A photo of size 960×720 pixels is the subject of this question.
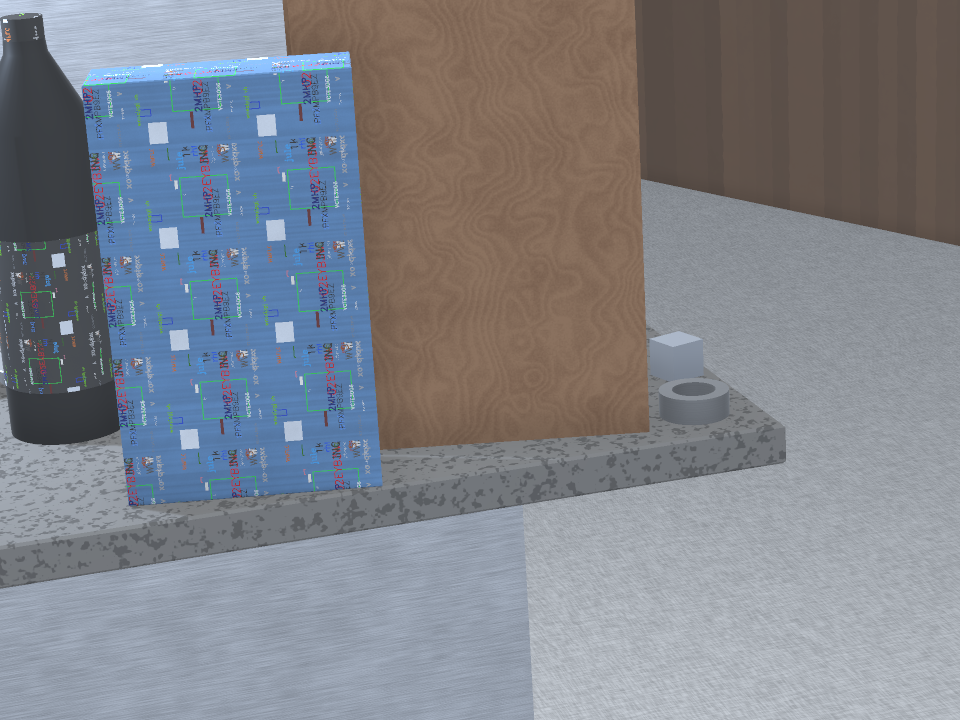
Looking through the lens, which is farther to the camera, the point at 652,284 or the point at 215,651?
the point at 652,284

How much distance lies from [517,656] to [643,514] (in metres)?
1.578

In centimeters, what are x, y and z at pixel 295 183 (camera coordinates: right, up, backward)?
(-12.1, 11.5, -142.2)

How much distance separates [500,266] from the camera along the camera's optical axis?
152.3 centimetres

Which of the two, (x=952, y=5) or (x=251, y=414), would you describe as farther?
(x=952, y=5)

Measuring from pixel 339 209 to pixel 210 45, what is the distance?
2.359 feet

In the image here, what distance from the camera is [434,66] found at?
58.21 inches

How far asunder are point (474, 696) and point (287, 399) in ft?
3.214

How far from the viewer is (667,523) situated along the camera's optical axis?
3.886 metres

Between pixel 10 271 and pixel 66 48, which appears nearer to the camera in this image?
pixel 10 271

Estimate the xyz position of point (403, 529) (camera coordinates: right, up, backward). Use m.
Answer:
(-0.081, -0.179, -2.296)

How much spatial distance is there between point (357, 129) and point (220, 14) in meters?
0.649

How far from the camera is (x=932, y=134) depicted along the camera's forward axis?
218.48 inches

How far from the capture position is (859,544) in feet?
12.288

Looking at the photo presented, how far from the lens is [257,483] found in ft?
4.860

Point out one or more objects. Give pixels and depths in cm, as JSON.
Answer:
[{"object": "bottle", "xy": [49, 252], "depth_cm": 156.7}]

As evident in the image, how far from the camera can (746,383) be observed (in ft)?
15.121

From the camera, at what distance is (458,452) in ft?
5.071
